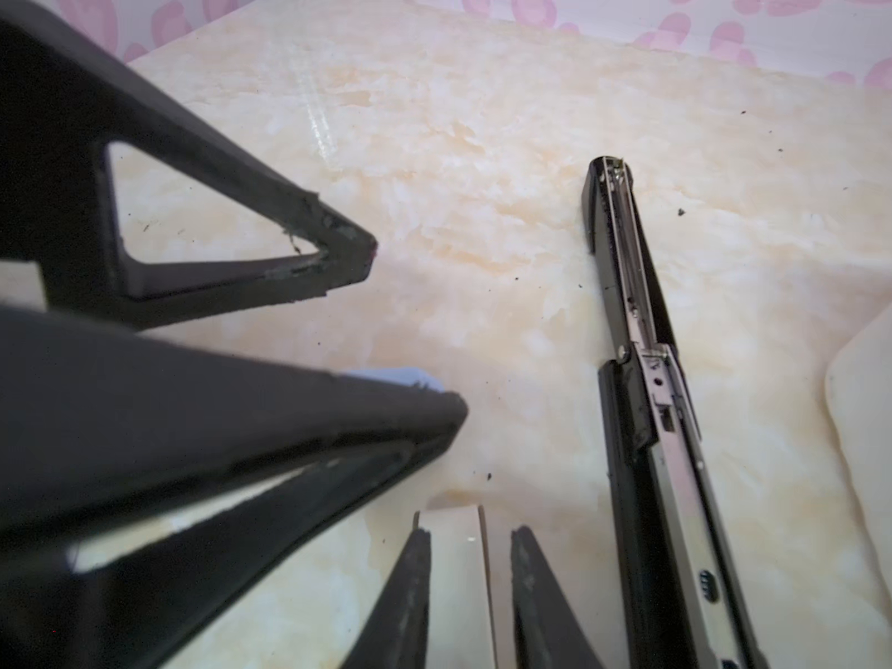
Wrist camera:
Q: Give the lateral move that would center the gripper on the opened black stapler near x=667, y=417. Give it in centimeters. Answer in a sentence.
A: The lateral move that lines the hand up with the opened black stapler near x=667, y=417 is 8.3 centimeters right.
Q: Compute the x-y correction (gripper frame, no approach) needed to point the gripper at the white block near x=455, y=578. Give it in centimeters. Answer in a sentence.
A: The alignment correction needed for the white block near x=455, y=578 in the tool frame is 0.3 centimeters left and 2.9 centimeters down.
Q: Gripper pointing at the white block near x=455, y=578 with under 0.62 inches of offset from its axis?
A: No
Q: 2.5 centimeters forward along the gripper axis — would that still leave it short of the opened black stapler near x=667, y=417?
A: Yes
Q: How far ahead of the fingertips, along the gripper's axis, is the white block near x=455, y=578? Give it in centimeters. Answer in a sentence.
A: Only counting the approach direction, the white block near x=455, y=578 is forward of the fingertip plane by 1.1 centimeters.
